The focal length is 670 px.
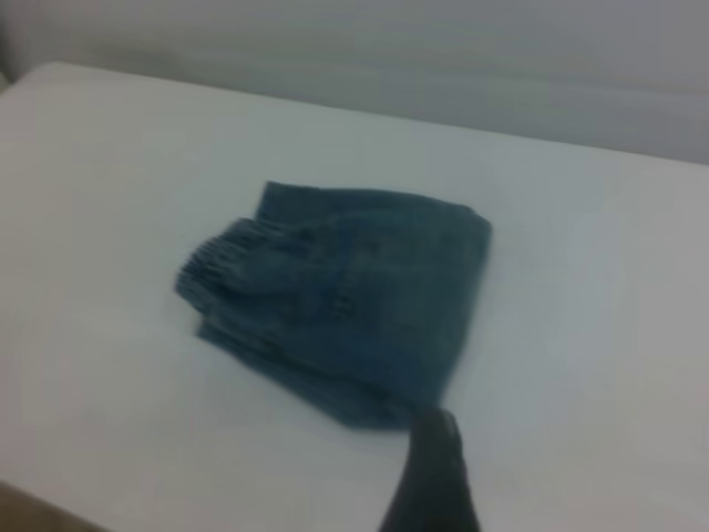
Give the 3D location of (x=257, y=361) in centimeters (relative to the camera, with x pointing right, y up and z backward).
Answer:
(-8.2, -8.1, -60.9)

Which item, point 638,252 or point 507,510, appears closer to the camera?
point 507,510

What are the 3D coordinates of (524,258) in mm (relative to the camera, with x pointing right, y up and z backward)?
(176, 14, -672)

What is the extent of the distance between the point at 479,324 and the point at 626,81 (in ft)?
1.268

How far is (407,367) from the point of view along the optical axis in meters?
0.580

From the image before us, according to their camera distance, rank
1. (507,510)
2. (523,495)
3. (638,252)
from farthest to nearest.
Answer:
(638,252) > (523,495) > (507,510)

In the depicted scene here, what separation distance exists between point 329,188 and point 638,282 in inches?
12.82

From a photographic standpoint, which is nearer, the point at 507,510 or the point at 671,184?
the point at 507,510

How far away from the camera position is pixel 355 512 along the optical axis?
514 mm

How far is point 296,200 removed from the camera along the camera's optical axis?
725 millimetres

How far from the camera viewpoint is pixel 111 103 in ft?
3.192

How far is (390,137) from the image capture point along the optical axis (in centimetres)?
83.9

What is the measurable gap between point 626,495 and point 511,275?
0.231m

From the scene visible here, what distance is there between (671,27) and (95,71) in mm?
796

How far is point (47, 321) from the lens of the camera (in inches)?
27.39

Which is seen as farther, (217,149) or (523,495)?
(217,149)

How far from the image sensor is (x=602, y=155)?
76.5 centimetres

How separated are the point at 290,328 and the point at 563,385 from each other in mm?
239

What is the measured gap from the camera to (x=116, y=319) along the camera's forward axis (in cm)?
68.0

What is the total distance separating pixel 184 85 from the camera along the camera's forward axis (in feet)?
3.203

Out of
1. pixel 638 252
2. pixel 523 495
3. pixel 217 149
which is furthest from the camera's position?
pixel 217 149

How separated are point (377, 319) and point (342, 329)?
0.105 feet

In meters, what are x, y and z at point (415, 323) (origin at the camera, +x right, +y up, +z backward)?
(0.061, -0.045, -0.604)
